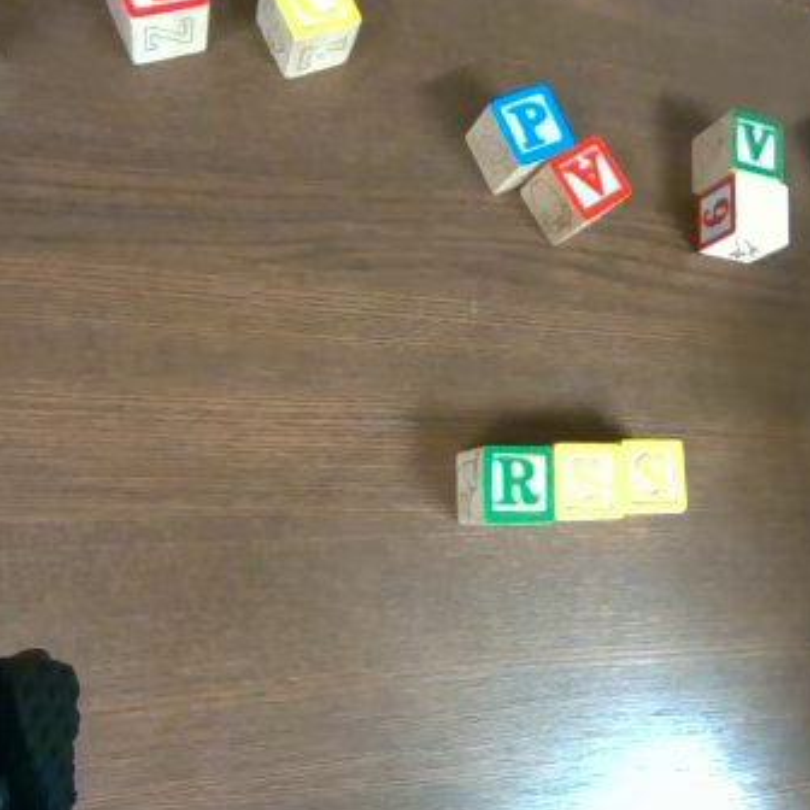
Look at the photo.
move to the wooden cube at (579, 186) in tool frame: Right by 0.05 m, up by 0.01 m, forward by 0.27 m
